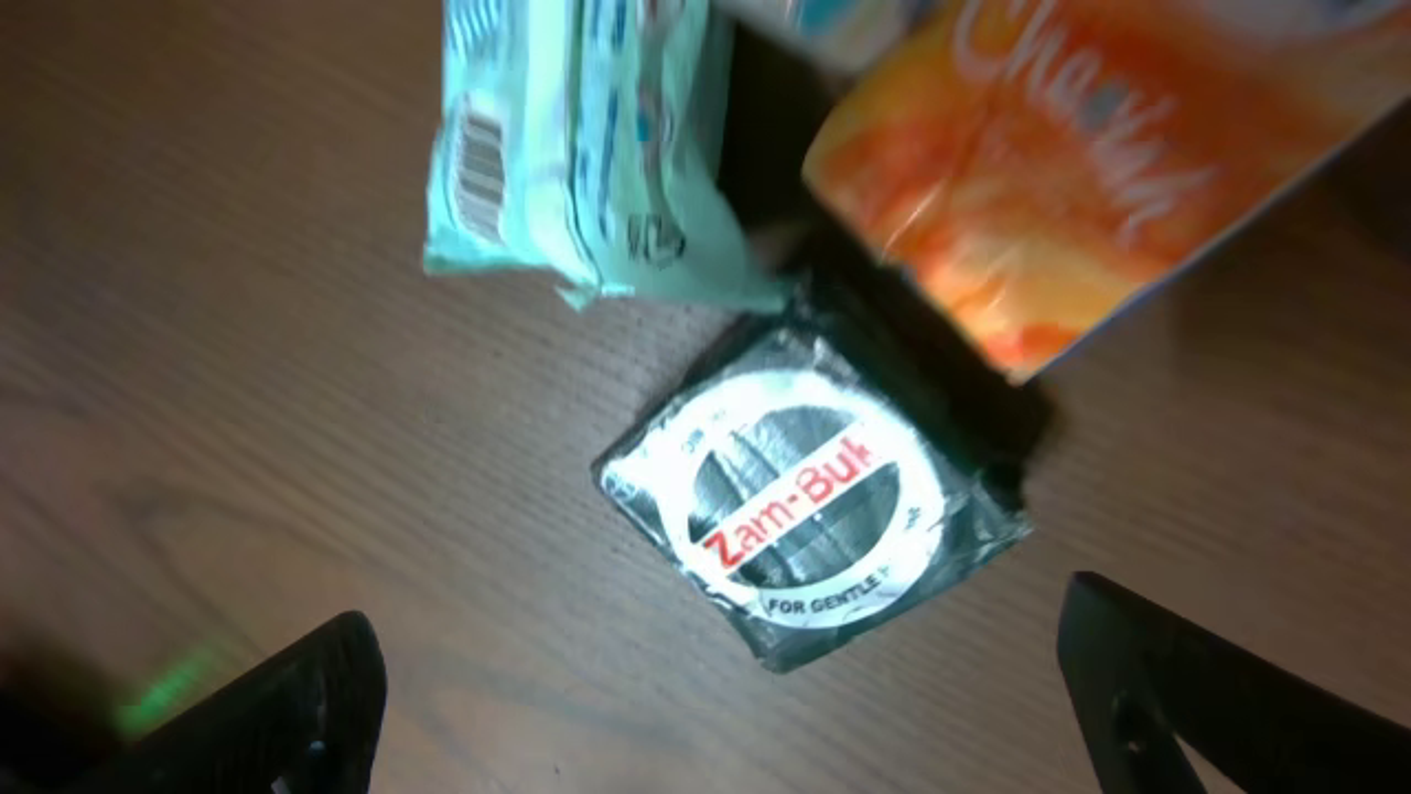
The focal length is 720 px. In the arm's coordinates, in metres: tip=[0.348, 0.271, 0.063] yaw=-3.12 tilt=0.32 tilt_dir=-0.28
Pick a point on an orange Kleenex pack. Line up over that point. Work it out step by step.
Orange Kleenex pack: pixel (1070, 133)
Where the gripper would land: (775, 494)
Gap right in the image ≈ 0.040 m
Gap up in the image ≈ 0.066 m
Image right, in the arm's axes = (cos(yaw), sin(yaw)) = (cos(-3.12), sin(-3.12)) = (-1.000, -0.022)
Image up, in the arm's axes = (-sin(yaw), cos(yaw)) = (0.022, -1.000)
Move = gap right × image right + gap up × image up = 0.040 × (-1.000, -0.022) + 0.066 × (0.022, -1.000) = (-0.039, -0.067) m
Goal = tip + move = (0.348, 0.271) + (-0.039, -0.067) = (0.309, 0.204) m
Length of the move = √((-0.039)² + (-0.067)²) = 0.078 m
Lined up before moving (within 0.02 m)? 0.078 ≥ 0.02, so no
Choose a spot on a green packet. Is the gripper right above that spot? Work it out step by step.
Green packet: pixel (576, 157)
Where the gripper would land: (775, 494)
Gap right in the image ≈ -0.031 m
Gap up in the image ≈ 0.062 m
Image right, in the arm's axes = (cos(yaw), sin(yaw)) = (cos(-3.12), sin(-3.12)) = (-1.000, -0.022)
Image up, in the arm's axes = (-sin(yaw), cos(yaw)) = (0.022, -1.000)
Move = gap right × image right + gap up × image up = -0.031 × (-1.000, -0.022) + 0.062 × (0.022, -1.000) = (0.032, -0.061) m
Goal = tip + move = (0.348, 0.271) + (0.032, -0.061) = (0.380, 0.210) m
Length of the move = √(0.032² + (-0.061)²) = 0.069 m
Lined up (within 0.02 m)? 0.069 ≥ 0.02, so no
